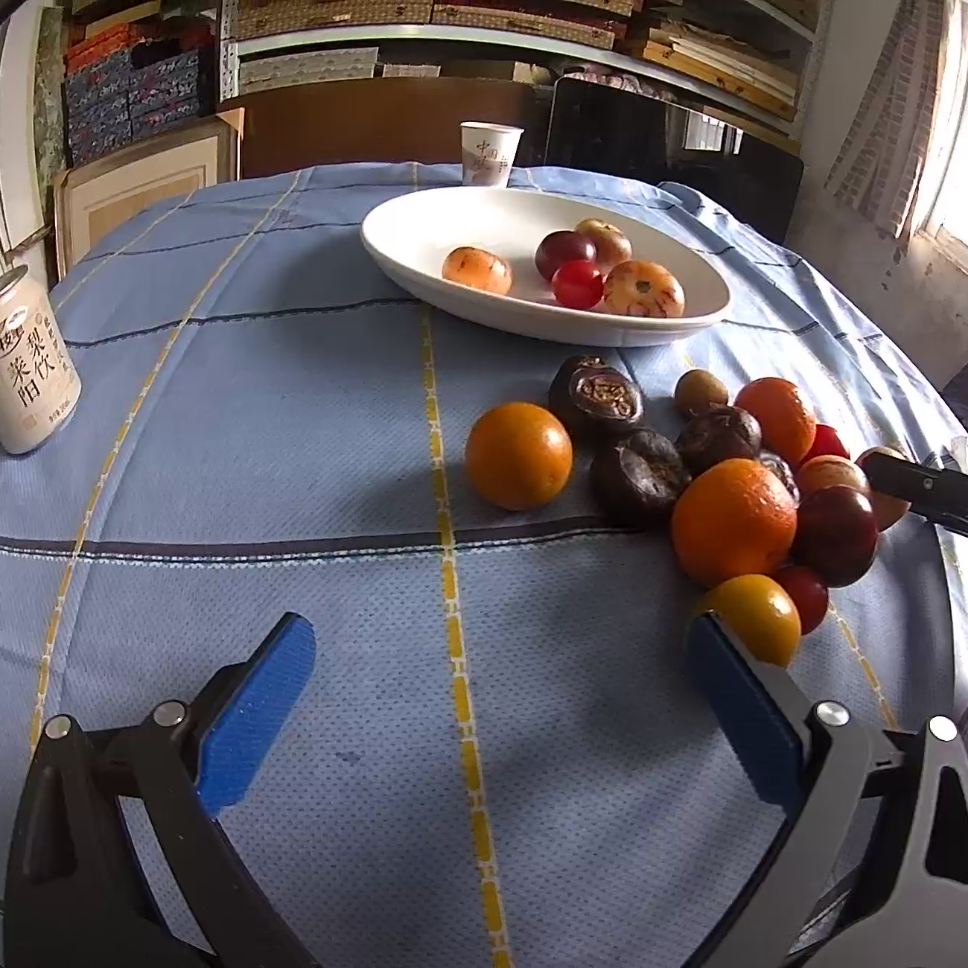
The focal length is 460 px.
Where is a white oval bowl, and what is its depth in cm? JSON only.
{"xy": [656, 328], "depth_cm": 20.5}
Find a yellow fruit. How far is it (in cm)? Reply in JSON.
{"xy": [756, 614], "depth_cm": 11.4}
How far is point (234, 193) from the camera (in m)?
0.422
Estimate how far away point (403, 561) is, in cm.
15.1
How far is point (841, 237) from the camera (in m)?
1.091
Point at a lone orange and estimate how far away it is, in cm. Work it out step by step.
Location: (518, 454)
Endpoints: (519, 401), (519, 511)
Apparent size = 511 - 401 = 110 px
Physical size: about 3.8 cm
Depth = focal length * physical size / apparent size = 460 * 3.8 / 110 = 15.9 cm
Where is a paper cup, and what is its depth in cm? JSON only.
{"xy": [491, 153], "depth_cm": 41.8}
